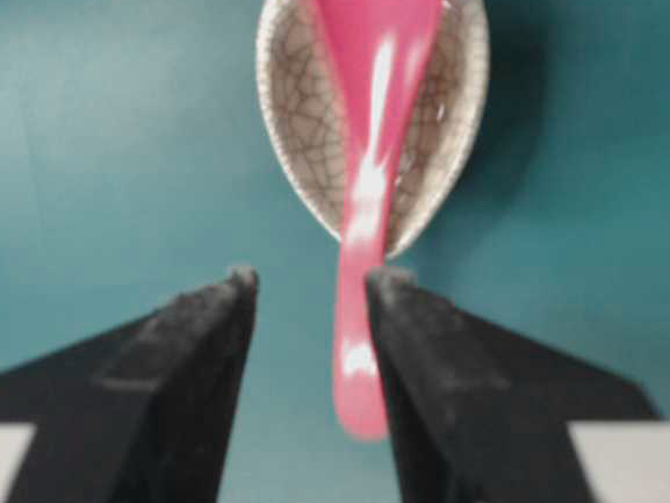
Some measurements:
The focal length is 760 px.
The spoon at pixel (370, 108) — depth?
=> It's 21.2 centimeters away.
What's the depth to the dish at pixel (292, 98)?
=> Somewhere near 22.0 centimeters.
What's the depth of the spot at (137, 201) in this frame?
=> Looks like 25.5 centimeters.
